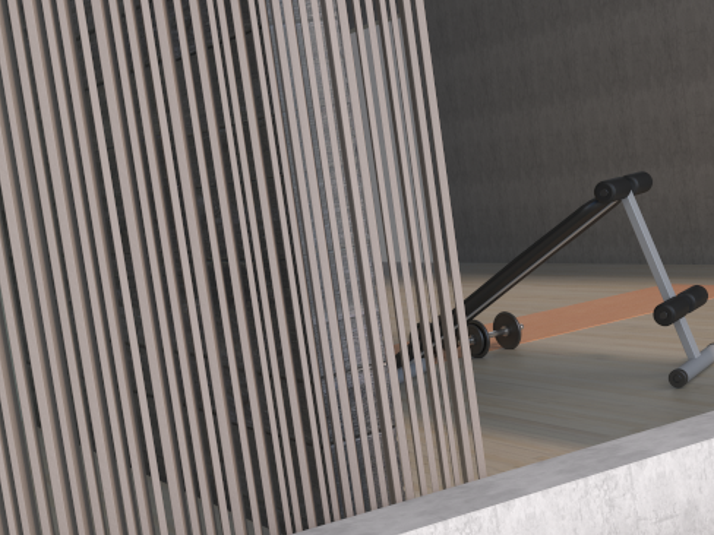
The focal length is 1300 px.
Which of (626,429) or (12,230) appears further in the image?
(626,429)

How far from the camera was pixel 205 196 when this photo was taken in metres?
2.40

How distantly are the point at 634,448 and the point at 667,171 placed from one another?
5.64 m

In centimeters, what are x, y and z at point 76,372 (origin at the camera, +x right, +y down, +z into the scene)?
(-49, 18, 228)

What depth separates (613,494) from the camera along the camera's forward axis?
2.60 meters

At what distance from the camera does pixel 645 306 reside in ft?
21.5

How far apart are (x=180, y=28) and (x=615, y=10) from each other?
637 cm

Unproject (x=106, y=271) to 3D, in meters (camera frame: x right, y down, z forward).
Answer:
(-0.44, 0.01, 2.31)

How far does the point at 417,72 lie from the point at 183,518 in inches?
38.9

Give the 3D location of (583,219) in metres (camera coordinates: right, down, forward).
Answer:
(0.82, -0.17, 4.71)

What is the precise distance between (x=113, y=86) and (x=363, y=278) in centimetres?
62

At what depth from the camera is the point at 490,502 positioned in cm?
248

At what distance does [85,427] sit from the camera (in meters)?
2.29

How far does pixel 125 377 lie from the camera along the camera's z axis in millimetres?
2332

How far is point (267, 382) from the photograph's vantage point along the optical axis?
246 centimetres

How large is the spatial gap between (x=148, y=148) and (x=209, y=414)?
0.50 metres

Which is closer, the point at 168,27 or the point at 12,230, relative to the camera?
the point at 12,230

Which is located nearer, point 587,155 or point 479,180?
point 587,155

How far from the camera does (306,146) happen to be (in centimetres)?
250

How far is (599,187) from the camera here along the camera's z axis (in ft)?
15.0

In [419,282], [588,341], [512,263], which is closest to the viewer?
[419,282]

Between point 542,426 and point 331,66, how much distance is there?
2.01 metres

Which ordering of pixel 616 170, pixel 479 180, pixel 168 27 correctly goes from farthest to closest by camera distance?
pixel 479 180 → pixel 616 170 → pixel 168 27
